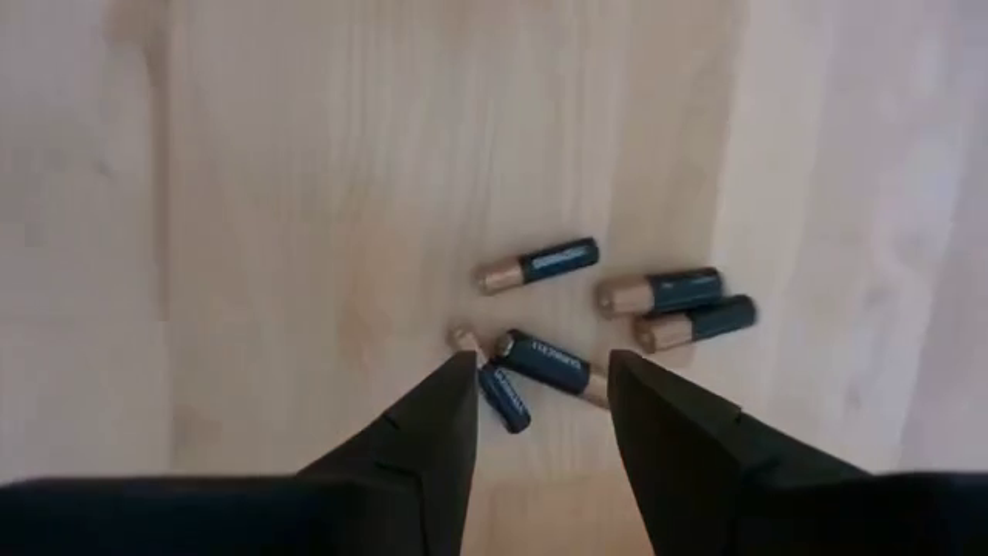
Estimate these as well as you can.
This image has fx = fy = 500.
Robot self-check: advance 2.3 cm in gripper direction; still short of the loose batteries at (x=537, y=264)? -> yes
